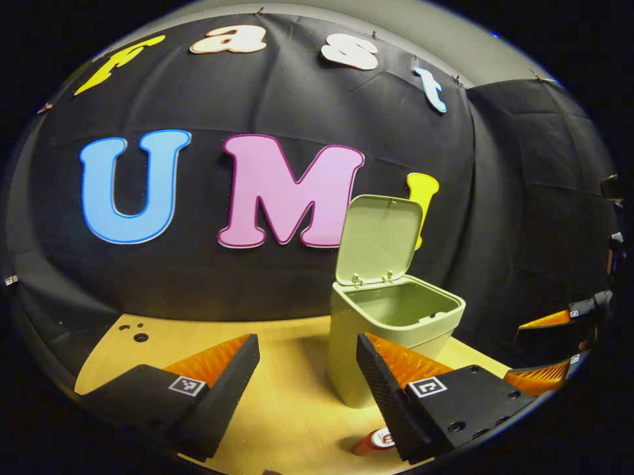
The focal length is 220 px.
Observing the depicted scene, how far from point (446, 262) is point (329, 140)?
73.4 cm

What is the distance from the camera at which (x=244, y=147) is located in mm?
415

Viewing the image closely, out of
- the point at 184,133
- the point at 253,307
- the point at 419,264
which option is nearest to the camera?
the point at 184,133

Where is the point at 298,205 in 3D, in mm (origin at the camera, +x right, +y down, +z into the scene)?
(-45, -88, 505)

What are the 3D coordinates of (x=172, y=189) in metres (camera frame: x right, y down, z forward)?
(-0.311, -0.124, 0.371)

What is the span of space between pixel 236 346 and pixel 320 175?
18.59 inches

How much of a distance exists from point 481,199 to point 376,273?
27.23 inches

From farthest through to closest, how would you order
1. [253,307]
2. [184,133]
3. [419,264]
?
[419,264]
[253,307]
[184,133]

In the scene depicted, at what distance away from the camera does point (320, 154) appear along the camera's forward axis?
492 mm

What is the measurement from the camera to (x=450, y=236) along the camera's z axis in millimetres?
760

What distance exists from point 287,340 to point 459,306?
473 mm

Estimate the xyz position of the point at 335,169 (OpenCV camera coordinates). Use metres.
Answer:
(0.050, -0.200, 0.517)

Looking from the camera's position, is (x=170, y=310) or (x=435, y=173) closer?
(x=170, y=310)

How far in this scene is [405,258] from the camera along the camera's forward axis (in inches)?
17.39

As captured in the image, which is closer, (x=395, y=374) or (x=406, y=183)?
(x=395, y=374)

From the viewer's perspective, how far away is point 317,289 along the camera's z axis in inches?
23.90

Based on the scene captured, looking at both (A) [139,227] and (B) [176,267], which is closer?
(A) [139,227]

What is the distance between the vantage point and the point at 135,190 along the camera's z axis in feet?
1.07

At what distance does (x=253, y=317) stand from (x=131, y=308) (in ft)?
1.32

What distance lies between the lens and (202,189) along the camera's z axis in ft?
1.33

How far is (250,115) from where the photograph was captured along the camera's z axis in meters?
0.40

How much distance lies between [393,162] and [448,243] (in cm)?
46.2

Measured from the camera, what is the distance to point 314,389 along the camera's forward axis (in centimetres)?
35.6
